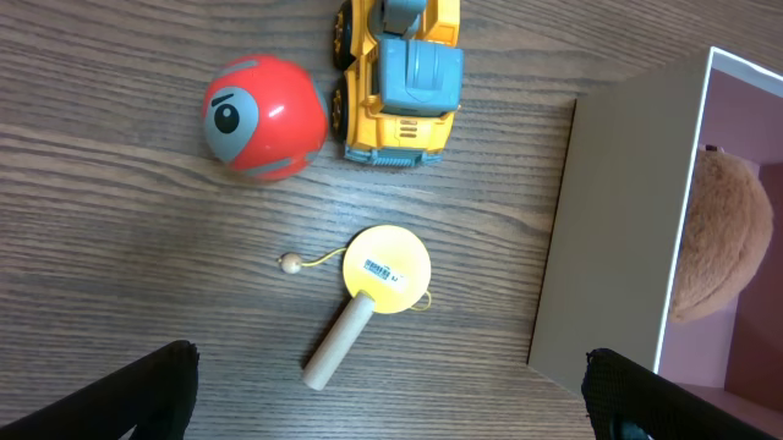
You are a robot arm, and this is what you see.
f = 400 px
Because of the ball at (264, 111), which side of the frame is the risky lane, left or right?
left

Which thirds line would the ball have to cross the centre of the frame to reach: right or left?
right

